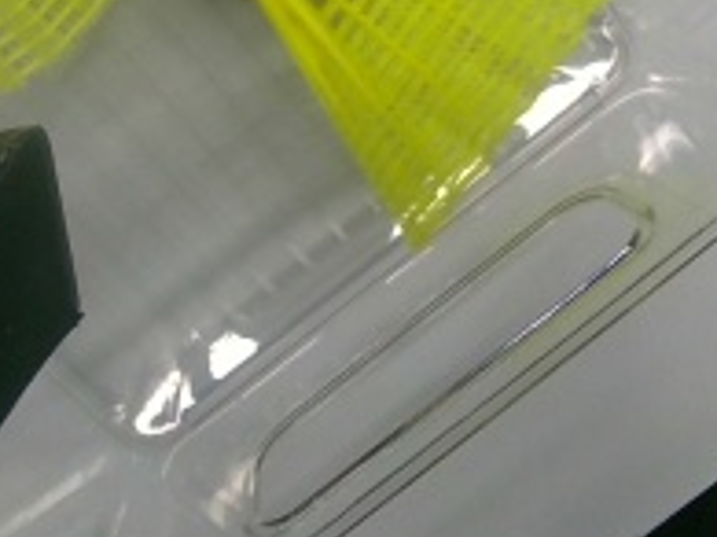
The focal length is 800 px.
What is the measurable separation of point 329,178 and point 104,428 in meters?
0.080

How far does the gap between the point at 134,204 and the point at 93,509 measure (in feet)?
0.255

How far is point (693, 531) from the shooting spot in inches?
9.97

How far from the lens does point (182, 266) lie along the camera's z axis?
187 millimetres

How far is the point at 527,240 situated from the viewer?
0.195 metres

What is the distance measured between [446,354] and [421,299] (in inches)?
0.65

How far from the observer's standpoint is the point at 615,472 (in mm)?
220

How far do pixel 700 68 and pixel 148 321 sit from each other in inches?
5.70

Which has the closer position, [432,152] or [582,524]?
[432,152]

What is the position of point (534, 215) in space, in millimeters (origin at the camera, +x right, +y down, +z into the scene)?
(43, -13, 193)

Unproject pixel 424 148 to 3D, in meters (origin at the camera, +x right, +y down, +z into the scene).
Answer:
(0.011, -0.020, 0.134)

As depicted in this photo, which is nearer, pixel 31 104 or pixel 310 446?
pixel 31 104

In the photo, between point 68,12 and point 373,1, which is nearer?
point 373,1

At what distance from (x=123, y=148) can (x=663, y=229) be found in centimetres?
13.2

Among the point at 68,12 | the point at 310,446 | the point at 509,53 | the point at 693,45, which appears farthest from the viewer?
the point at 310,446

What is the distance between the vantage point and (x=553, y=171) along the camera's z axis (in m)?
0.190

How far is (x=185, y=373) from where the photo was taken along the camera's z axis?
0.642ft

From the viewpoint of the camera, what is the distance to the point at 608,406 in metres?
0.213

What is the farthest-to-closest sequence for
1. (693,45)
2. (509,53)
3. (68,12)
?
(693,45)
(68,12)
(509,53)

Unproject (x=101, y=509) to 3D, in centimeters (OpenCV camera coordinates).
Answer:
(-6.2, 5.8, 20.5)

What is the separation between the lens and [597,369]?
0.209 metres

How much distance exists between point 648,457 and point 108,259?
0.496ft

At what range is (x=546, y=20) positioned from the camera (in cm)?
12.4
